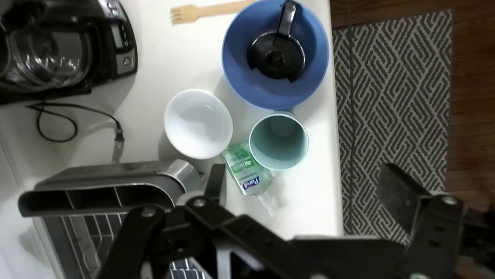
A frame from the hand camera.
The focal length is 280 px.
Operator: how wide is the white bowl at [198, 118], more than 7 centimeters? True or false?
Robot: true
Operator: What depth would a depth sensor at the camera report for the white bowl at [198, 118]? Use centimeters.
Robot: 56.7 centimeters
